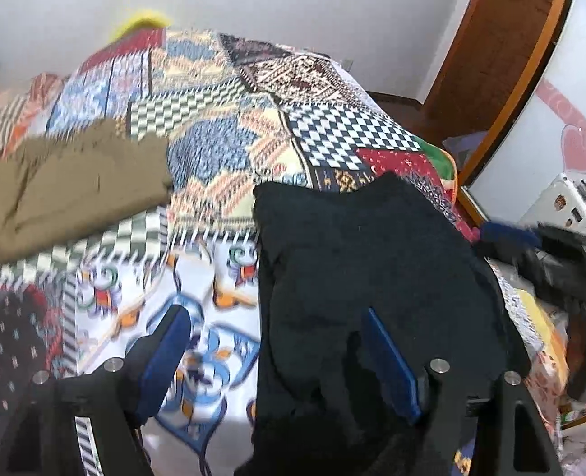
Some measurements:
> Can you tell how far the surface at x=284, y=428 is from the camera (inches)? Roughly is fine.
5 in
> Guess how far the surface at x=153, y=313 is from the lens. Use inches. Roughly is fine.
7 in
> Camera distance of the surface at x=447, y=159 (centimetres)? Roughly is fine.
46 cm
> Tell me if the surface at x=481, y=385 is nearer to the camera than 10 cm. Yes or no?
yes
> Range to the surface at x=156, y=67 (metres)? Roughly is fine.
0.43 m
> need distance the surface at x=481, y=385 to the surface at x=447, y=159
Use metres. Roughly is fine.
0.51 m
